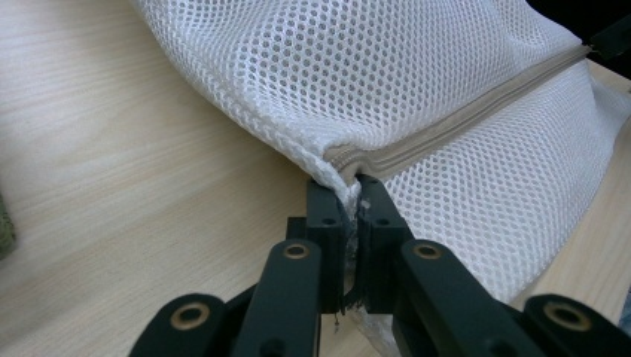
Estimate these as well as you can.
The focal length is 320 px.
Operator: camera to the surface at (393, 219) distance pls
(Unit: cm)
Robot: 8.4 cm
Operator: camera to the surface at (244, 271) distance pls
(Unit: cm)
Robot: 14.9 cm
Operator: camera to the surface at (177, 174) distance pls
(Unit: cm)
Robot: 17.4 cm
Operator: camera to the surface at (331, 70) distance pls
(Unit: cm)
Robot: 15.1 cm
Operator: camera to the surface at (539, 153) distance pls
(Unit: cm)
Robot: 19.6 cm
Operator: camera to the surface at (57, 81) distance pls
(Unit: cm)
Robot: 19.7 cm
